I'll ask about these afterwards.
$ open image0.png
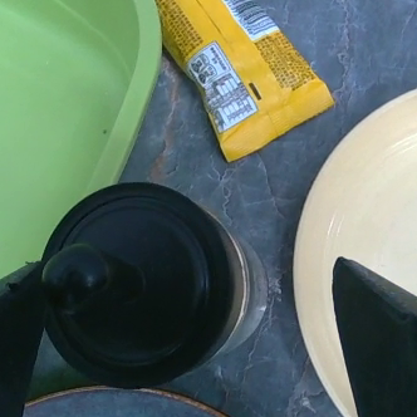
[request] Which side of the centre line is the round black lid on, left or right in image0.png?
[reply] left
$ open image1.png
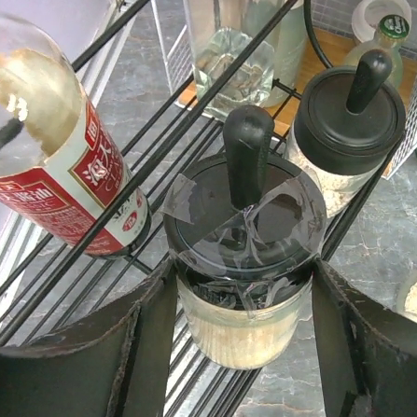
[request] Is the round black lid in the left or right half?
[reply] right
